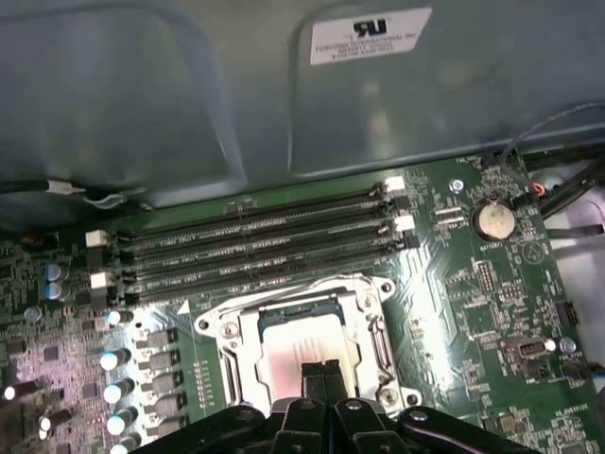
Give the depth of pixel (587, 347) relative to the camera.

The depth is 209 millimetres.

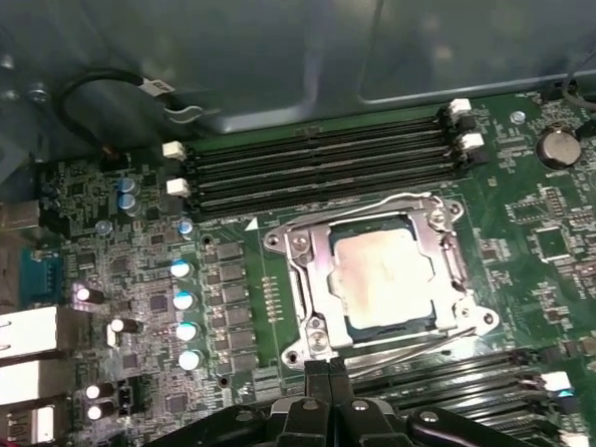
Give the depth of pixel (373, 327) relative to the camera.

The depth is 181 millimetres.

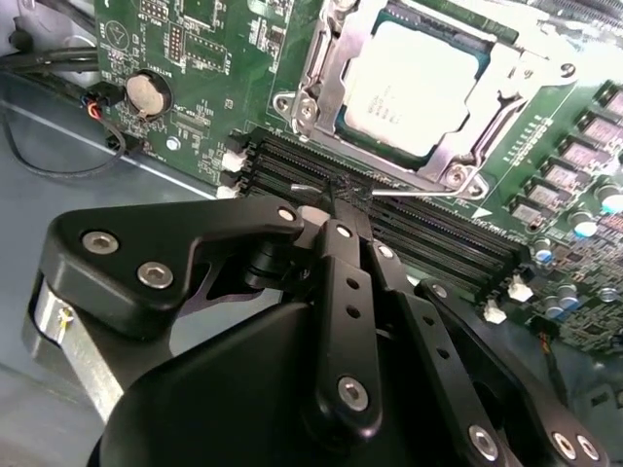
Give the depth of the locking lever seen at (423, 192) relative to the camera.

The depth is 175 millimetres.

